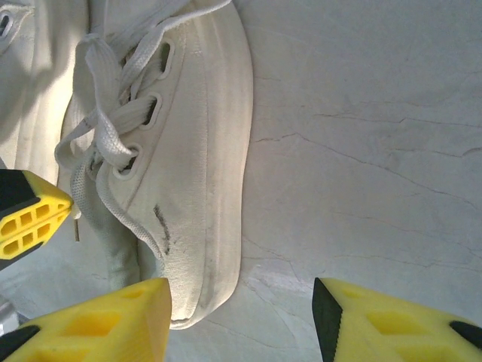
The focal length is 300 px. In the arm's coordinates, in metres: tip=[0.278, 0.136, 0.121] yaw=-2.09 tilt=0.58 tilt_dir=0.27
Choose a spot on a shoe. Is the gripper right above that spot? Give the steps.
Shoe: pixel (156, 180)
Spot straight below the gripper: (313, 224)
Gap right in the picture: about -0.073 m
Gap up in the picture: about 0.032 m
Picture right, in the arm's axes = (cos(yaw), sin(yaw)) = (cos(-2.09), sin(-2.09)) = (-0.496, -0.868)
Picture up, in the arm's axes = (-sin(yaw), cos(yaw)) = (0.868, -0.496)
Move = gap right * picture right + gap up * picture up = -0.073 * (-0.496, -0.868) + 0.032 * (0.868, -0.496) = (0.064, 0.047) m
Goal = tip + move = (0.278, 0.136) + (0.064, 0.047) = (0.342, 0.183) m
Distance to move = sqrt(0.064^2 + 0.047^2) = 0.079 m
Lined up (within 0.02 m)? 0.079 >= 0.02, so no
